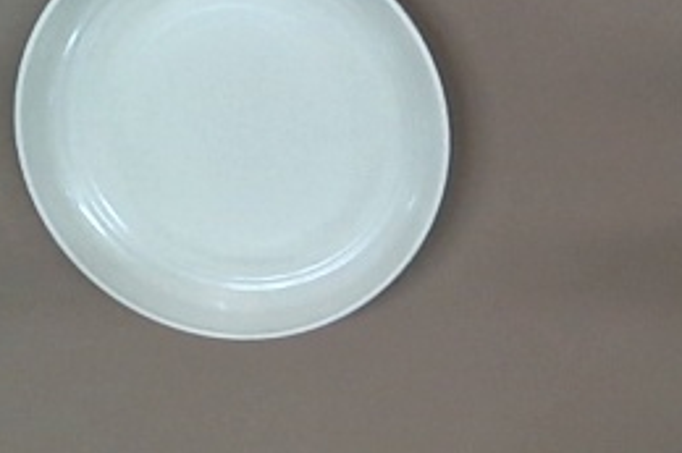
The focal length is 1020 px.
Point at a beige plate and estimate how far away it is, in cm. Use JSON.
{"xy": [232, 129], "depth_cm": 48.0}
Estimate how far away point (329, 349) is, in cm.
51.9
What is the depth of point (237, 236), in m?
0.497
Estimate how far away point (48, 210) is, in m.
0.476
